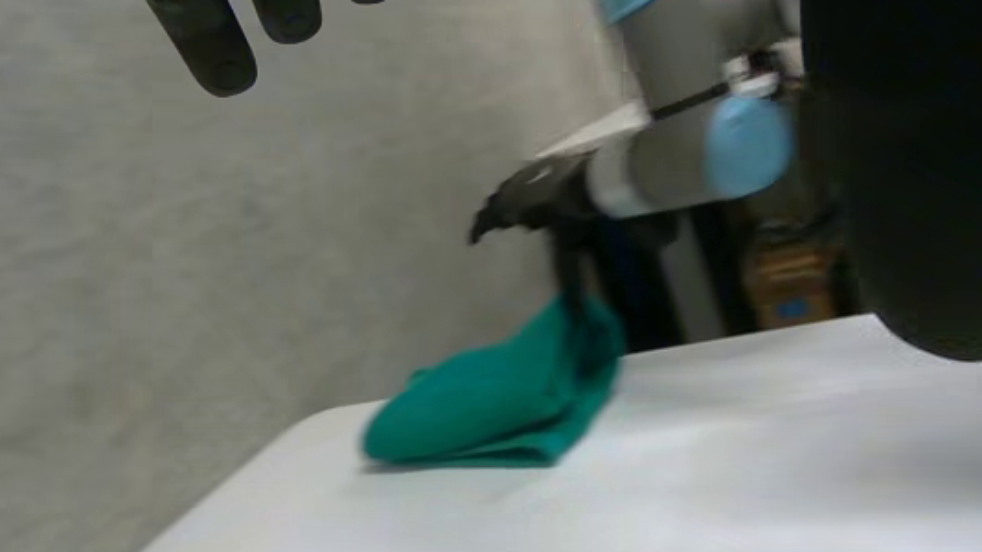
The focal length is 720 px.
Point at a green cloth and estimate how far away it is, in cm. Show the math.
Pixel: (497, 396)
Edge pixels: (427, 466), (612, 308)
Apparent size = sqrt((612 - 427)**2 + (466 - 308)**2) = 243 px
Physical size ~ 22.4 cm
Depth = focal length * physical size / apparent size = 720 * 22.4 / 243 = 66.4 cm
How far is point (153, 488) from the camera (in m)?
0.729
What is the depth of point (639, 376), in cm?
68.0
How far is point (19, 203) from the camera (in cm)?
67.3
